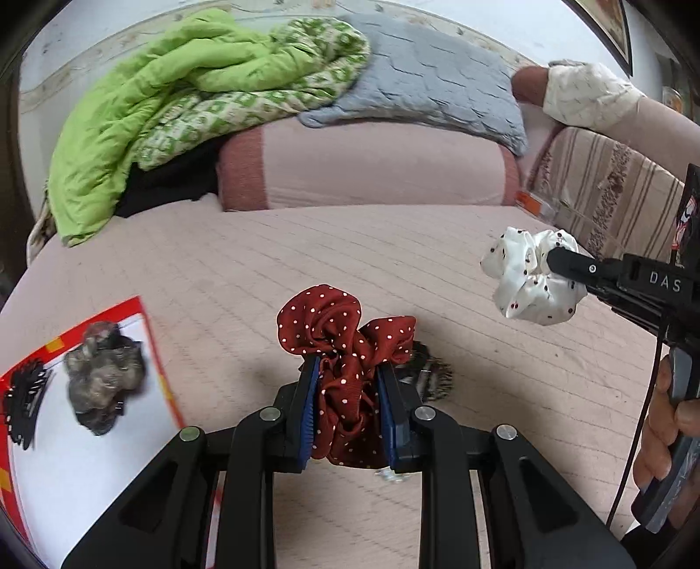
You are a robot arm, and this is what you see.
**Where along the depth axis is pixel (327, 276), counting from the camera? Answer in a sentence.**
I'd estimate 332 mm.

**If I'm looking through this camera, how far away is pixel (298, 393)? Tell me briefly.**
Depth: 90 mm.

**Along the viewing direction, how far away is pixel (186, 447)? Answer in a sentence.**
It's 61 mm away.

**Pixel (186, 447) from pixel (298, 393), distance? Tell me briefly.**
Estimated: 44 mm.

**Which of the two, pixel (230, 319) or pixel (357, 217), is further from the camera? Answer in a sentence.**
Pixel (357, 217) sits farther back.

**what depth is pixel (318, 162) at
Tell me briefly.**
Approximately 498 mm.

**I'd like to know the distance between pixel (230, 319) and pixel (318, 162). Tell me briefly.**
About 381 mm.

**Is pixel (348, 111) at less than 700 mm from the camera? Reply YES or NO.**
YES

